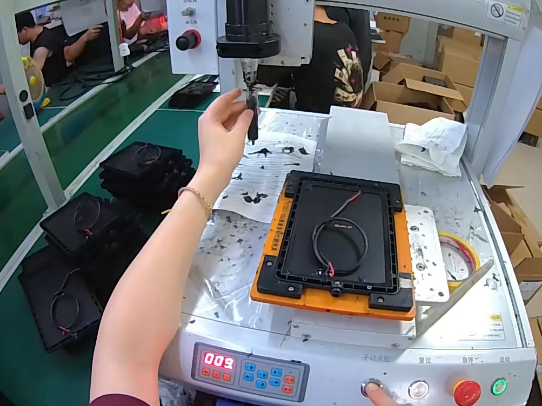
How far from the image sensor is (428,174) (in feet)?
1.732

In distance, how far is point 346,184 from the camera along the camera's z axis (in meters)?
0.403

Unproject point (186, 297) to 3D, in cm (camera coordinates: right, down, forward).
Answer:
(-9.3, 10.3, 34.4)

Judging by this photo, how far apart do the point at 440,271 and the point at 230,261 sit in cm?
23.8

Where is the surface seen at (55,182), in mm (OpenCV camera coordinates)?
(-533, -44, 690)

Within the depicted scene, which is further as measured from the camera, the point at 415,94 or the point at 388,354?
the point at 415,94

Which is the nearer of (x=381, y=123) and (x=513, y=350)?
(x=513, y=350)

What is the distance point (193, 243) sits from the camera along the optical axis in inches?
13.98

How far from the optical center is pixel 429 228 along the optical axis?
0.366 m

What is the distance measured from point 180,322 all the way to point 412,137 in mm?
527

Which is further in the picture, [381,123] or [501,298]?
[381,123]

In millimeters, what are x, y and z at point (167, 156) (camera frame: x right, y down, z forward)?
(-214, -95, 660)

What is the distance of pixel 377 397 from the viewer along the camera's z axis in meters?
0.262

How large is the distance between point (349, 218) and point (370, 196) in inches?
2.04

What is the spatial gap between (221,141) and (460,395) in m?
0.384

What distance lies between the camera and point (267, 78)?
125.0 cm

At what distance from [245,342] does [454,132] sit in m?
0.558

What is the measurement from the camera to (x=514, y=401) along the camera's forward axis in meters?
0.244

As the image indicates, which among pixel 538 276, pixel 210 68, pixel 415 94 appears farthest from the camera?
pixel 415 94

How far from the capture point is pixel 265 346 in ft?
0.998

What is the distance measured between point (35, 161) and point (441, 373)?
0.855 metres

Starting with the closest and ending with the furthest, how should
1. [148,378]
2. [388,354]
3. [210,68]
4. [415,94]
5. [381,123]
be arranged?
[148,378], [388,354], [210,68], [381,123], [415,94]

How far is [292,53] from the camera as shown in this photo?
42.4 cm
